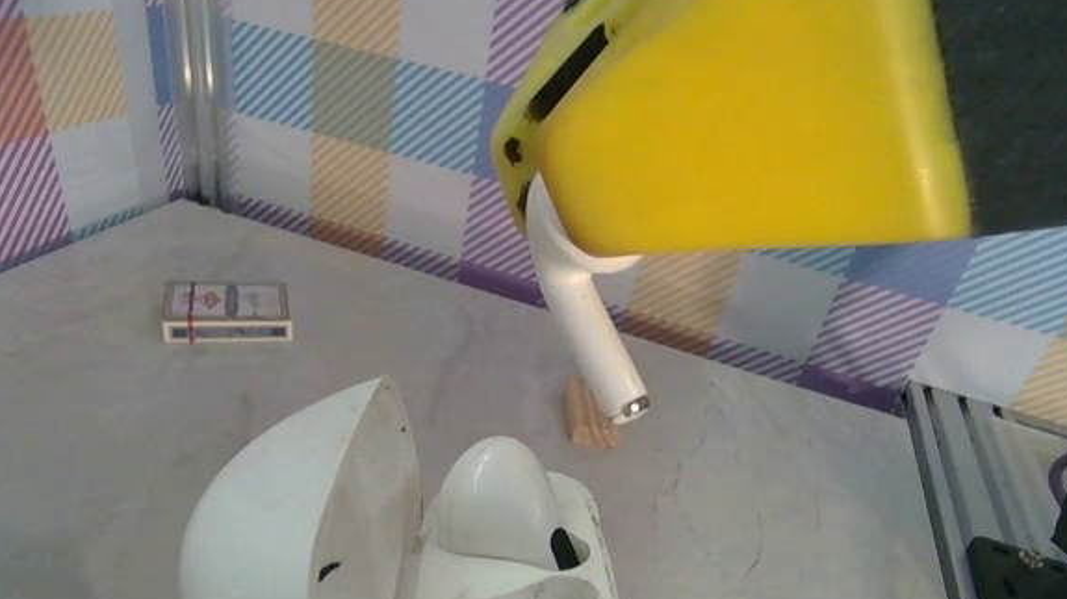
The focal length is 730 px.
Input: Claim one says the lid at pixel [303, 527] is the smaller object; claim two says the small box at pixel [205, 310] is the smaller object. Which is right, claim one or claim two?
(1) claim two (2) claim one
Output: 2
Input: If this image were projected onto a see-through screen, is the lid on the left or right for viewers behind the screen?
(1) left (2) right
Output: 2
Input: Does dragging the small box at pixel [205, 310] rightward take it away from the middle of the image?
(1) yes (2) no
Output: 2
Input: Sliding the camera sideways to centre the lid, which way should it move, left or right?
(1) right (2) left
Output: 2
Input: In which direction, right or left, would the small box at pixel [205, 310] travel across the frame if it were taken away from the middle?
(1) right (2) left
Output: 2
